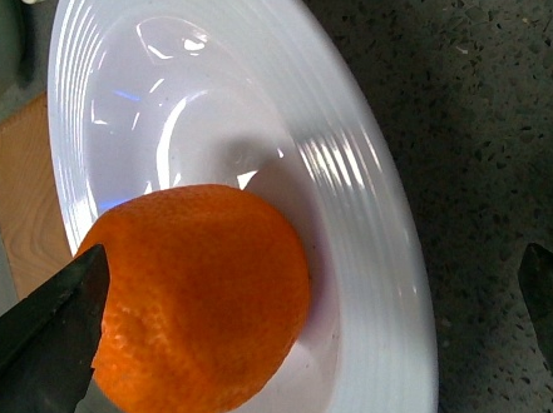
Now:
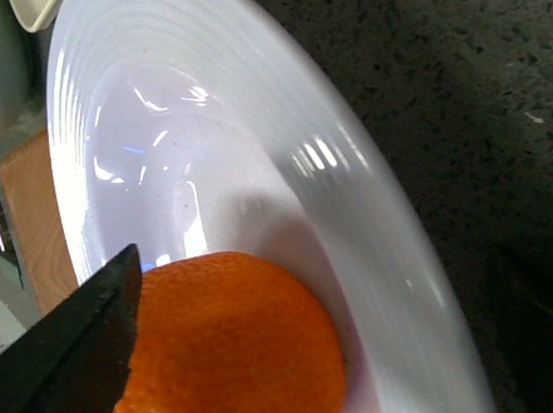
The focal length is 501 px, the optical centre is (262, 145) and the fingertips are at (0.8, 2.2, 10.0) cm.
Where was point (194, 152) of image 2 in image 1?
[189, 97]
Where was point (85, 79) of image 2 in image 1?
[91, 30]
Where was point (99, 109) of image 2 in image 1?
[102, 58]
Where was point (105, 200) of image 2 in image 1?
[98, 142]
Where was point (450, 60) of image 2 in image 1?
[401, 8]
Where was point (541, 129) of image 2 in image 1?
[466, 58]
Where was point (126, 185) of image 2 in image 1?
[119, 129]
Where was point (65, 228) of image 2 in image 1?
[57, 174]
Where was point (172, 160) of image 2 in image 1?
[167, 106]
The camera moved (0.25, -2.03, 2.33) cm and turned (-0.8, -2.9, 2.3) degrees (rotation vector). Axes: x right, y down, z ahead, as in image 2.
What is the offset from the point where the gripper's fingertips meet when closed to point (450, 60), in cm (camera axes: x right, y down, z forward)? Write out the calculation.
Match in image 1: (401, 8)
Lens distortion: small
Corrected for the turn = (401, 8) rotated by (0.8, 2.9, -2.3) degrees = (423, -8)
Disparity in y = -8 − 60 = -68 px
Pixels from centre = -8 − 145 = -153 px
Depth = (focal length × move down − pixels from centre × move ahead) / disparity = (501 × (-2.03) − (-153) × 2.33) / (-68) = (-1017.03 − (-356.49)) / (-68) = -660.54 / (-68) = 9.7 cm
Right of the camera = (x − centre x) × depth / focal length = (450 − 262) × 9.7 / 501 = 3.6 cm
Down from the camera = (y − centre y) × depth / focal length = (60 − 145) × 9.7 / 501 = -1.6 cm
Offset = (right, down, depth) − fingertips = (3.6, -1.6, 9.7) − (0.8, 2.2, 10.0) = (2.8, -3.8, -0.3) cm
Between the fingers? no
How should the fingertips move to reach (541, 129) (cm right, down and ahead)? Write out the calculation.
Match in image 1: (466, 58)
Lens distortion: small
Corrected for the turn = (466, 58) rotated by (0.8, 2.9, -2.3) degrees = (493, 40)
Disparity in y = 40 − 129 = -89 px
Pixels from centre = 40 − 145 = -105 px
Depth = (focal length × move down − pixels from centre × move ahead) / disparity = (501 × (-2.03) − (-105) × 2.33) / (-89) = (-1017.03 − (-244.65)) / (-89) = -772.38 / (-89) = 8.7 cm
Right of the camera = (x − centre x) × depth / focal length = (541 − 262) × 8.7 / 501 = 4.8 cm
Down from the camera = (y − centre y) × depth / focal length = (129 − 145) × 8.7 / 501 = -0.3 cm
Offset = (right, down, depth) − fingertips = (4.8, -0.3, 8.7) − (0.8, 2.2, 10.0) = (4.0, -2.5, -1.3) cm
Between the fingers? no
